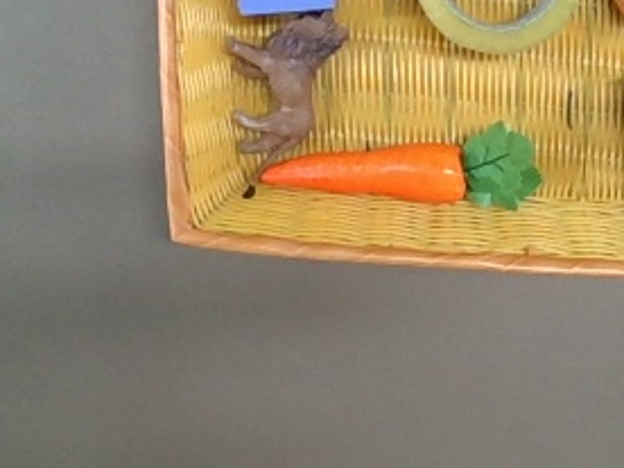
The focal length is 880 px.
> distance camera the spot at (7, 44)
Approximately 0.637 meters.
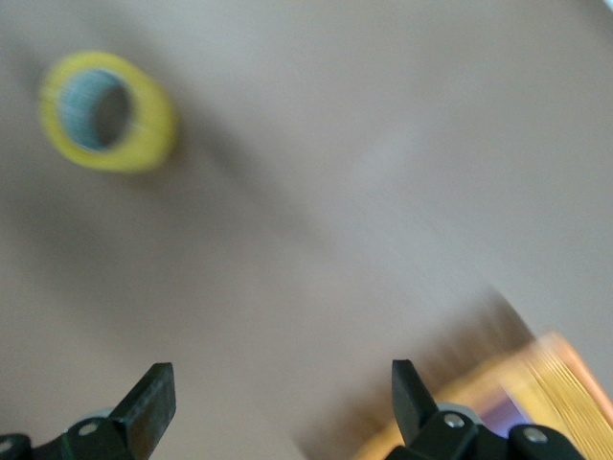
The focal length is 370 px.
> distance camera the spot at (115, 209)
Approximately 0.405 meters.
